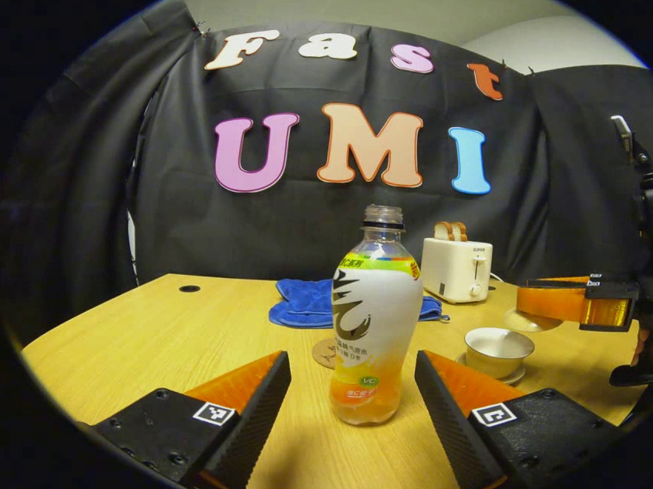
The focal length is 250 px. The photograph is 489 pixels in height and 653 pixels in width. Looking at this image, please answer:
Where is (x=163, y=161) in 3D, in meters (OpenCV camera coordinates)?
(-0.584, -0.327, 0.683)

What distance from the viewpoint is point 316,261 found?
2.676 ft

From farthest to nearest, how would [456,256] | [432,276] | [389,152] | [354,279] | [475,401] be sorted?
[389,152] → [432,276] → [456,256] → [354,279] → [475,401]

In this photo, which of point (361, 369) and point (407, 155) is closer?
point (361, 369)

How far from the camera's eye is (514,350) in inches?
8.03

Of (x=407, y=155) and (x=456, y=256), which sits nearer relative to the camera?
(x=456, y=256)

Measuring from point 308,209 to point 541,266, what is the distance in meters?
1.080

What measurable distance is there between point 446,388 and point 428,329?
36.2 cm

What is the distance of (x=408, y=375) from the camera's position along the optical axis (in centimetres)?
26.4

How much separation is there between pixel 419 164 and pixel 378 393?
0.815 metres

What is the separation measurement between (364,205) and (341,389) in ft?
2.253

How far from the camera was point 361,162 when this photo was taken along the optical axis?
2.469 feet

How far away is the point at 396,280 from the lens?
0.485 feet

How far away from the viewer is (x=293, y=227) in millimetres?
796

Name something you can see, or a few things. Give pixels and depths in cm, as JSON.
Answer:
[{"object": "table", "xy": [155, 336], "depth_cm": 31.8}]

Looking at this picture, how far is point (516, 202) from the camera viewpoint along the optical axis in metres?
0.782

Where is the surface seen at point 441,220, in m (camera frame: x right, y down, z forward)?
(0.408, -0.099, 0.809)

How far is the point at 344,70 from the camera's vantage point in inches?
27.43
